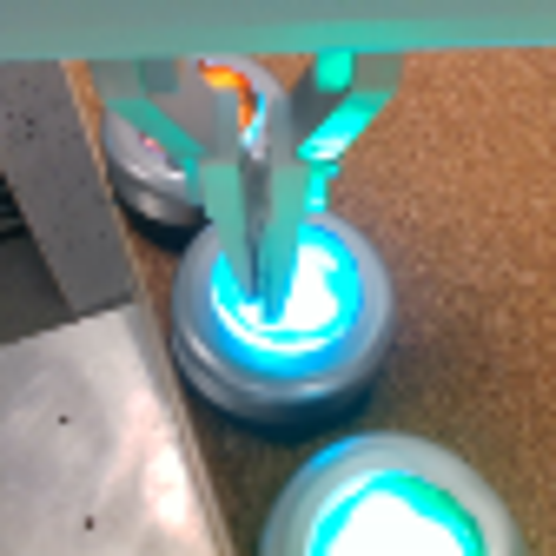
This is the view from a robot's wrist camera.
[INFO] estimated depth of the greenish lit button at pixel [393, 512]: 6.6 in
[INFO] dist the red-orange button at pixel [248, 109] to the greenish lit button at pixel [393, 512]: 5.6 in
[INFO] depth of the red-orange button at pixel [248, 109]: 9.5 in
